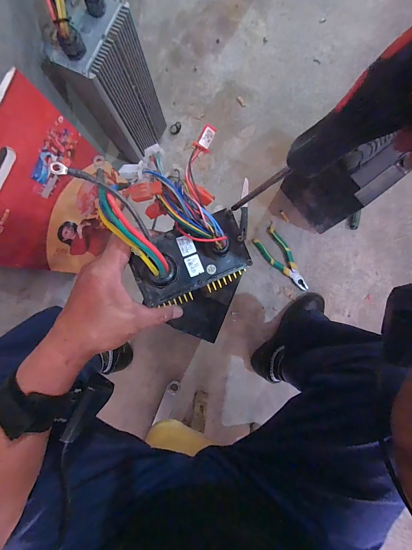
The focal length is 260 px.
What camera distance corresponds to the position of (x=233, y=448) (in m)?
0.430

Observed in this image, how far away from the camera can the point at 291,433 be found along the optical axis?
1.285 ft

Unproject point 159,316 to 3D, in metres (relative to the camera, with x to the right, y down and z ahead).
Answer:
(-0.049, 0.044, 0.279)

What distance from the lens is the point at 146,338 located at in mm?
744

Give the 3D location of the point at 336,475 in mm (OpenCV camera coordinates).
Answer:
(162, 249, 327)

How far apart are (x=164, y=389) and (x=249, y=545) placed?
1.471ft

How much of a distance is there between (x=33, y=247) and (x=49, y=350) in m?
0.328

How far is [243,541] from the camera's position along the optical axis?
0.350 meters

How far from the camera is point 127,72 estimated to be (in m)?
0.493

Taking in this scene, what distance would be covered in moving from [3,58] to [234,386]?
0.821m

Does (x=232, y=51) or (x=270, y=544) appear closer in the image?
(x=270, y=544)

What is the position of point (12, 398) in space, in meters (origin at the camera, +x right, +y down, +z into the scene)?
(-0.178, 0.113, 0.243)

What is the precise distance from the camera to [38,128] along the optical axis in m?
0.414

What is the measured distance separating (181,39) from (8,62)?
55.1 centimetres

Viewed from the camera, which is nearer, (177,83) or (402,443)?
(402,443)

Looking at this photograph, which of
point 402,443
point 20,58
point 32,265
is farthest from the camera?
point 32,265

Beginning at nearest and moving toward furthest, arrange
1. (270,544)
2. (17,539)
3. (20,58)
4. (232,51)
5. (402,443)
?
(402,443) < (17,539) < (270,544) < (20,58) < (232,51)

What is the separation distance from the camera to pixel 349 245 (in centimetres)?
75.0

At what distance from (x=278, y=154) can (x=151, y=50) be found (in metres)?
0.461

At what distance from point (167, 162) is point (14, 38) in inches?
16.17

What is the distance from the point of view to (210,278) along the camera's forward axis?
10.95 inches

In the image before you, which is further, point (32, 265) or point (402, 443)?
point (32, 265)

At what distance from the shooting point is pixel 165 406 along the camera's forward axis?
0.743 meters
